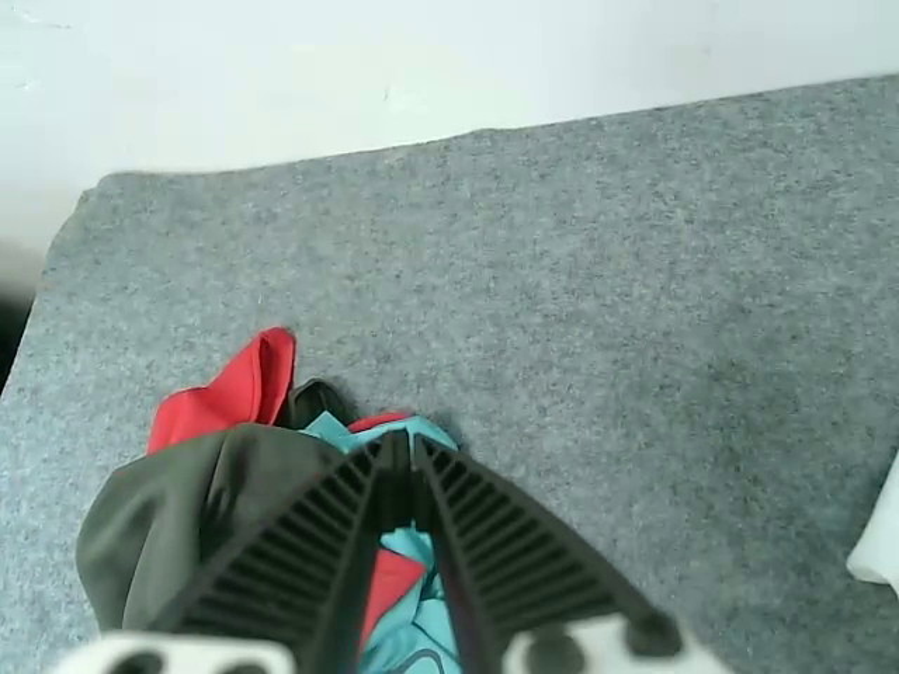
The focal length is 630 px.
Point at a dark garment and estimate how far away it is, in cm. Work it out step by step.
Pixel: (166, 509)
Endpoints: (84, 589), (269, 427)
Span in pixels = sqrt((269 - 84)^2 + (589 - 427)^2) = 246 px
Physical span ≈ 12.8 cm
Depth = focal length * physical span / span in pixels = 630 * 12.8 / 246 = 32.8 cm
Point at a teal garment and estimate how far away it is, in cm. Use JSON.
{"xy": [413, 639], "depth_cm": 29.9}
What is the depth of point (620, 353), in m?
0.391
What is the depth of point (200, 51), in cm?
44.2
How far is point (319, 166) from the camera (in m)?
0.526
